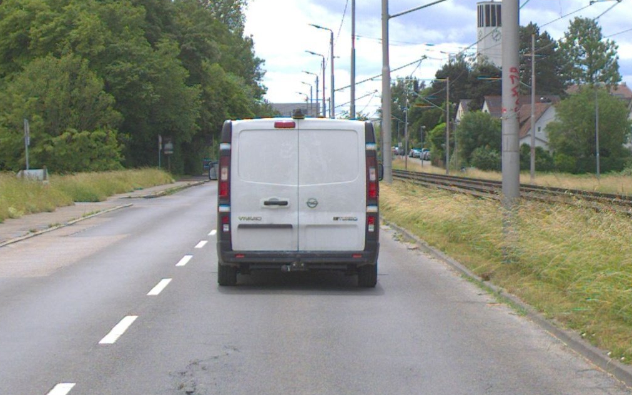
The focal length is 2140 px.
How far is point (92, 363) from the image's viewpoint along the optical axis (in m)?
15.8

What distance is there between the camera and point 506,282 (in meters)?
25.2

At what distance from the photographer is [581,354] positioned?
668 inches

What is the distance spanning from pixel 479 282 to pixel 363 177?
360 cm

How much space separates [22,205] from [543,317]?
34497mm

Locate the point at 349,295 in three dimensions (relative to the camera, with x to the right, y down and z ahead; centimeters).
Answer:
(37, 107, 2368)

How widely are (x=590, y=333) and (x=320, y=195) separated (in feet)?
19.4

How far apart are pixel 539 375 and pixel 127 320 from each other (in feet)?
19.1

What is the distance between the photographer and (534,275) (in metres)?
25.3

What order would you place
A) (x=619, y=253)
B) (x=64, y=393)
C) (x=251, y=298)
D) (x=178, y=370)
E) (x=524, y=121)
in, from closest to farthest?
(x=64, y=393) < (x=178, y=370) < (x=619, y=253) < (x=251, y=298) < (x=524, y=121)

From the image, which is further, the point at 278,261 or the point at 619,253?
the point at 278,261

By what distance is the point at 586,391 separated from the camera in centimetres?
1419

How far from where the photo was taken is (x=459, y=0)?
58.6m

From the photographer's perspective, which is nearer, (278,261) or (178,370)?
(178,370)

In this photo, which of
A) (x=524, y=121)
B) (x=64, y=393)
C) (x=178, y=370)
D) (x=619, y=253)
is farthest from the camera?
(x=524, y=121)

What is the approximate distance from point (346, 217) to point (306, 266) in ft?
2.28

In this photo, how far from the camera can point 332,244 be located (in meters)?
23.3

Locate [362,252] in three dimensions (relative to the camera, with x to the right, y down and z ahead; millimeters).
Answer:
(505, 590, 23334)

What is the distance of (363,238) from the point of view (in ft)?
76.6

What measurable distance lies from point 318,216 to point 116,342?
6.02m

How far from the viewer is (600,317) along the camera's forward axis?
18.7m

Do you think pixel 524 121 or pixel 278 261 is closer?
pixel 278 261

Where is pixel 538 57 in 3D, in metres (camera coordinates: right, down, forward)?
(2.75, -1.72, 26.56)
